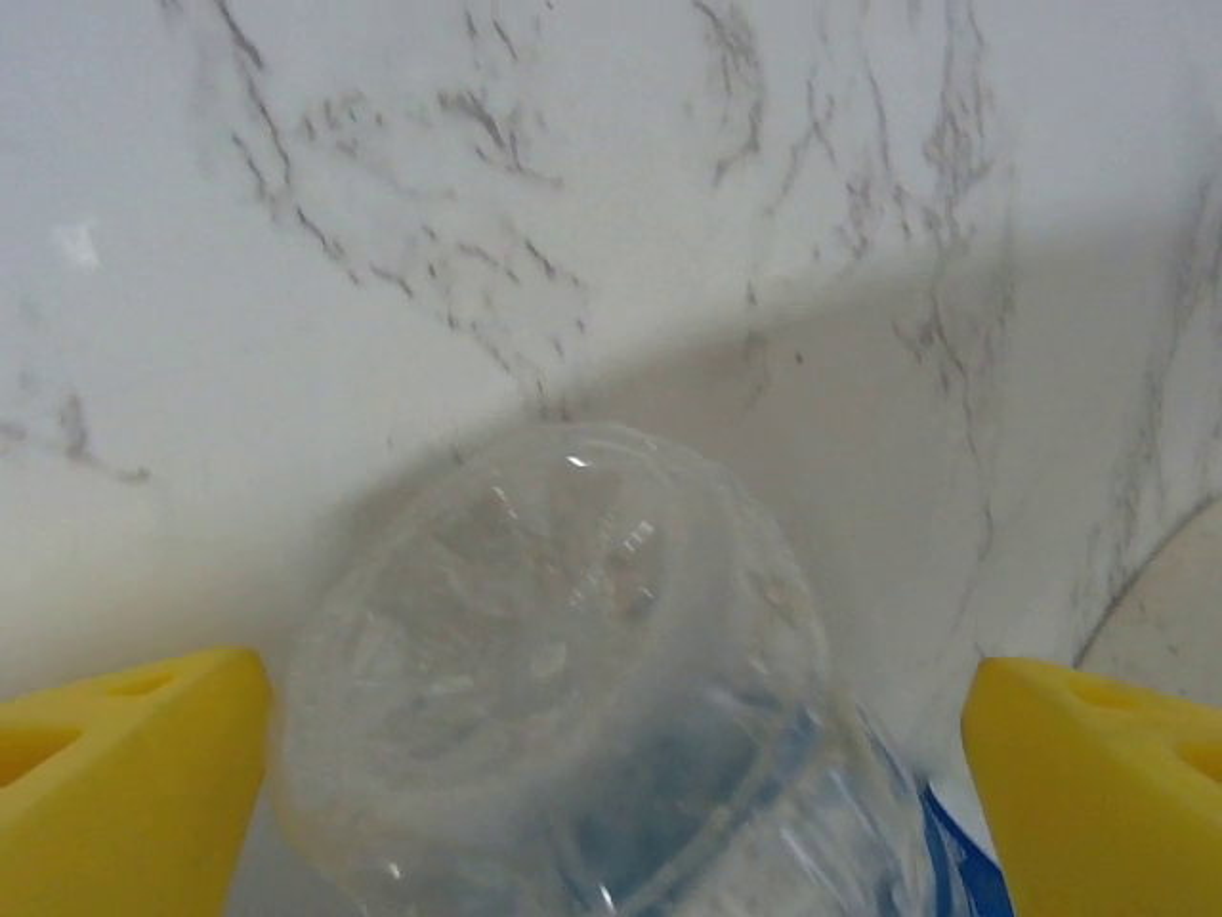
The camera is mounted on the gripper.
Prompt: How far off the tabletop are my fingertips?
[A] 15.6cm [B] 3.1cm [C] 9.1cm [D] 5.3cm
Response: B

